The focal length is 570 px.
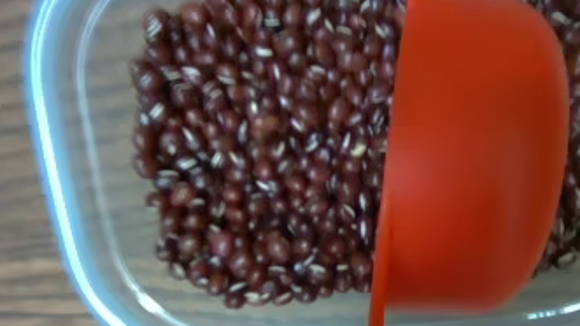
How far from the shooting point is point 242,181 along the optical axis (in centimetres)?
16.7

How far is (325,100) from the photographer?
16.3 cm

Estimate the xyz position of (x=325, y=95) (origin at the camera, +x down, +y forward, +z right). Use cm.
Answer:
(-1.9, 16.3, 1.0)

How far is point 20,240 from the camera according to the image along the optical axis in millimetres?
241

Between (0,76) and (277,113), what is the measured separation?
12.5 centimetres

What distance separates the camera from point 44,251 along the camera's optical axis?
239 millimetres

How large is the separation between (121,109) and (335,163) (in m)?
0.096

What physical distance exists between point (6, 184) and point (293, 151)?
0.436 ft

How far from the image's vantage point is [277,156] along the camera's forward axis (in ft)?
0.539

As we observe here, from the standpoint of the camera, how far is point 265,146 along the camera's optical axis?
0.165m

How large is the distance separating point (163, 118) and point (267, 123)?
3.0 centimetres

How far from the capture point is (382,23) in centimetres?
16.1

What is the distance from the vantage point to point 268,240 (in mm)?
166

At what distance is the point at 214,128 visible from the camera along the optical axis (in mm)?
169

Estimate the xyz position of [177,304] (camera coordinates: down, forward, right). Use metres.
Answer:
(0.054, 0.224, -0.042)

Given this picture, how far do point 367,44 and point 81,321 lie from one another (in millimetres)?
162

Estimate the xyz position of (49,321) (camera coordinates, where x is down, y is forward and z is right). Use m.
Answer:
(0.064, 0.242, -0.095)
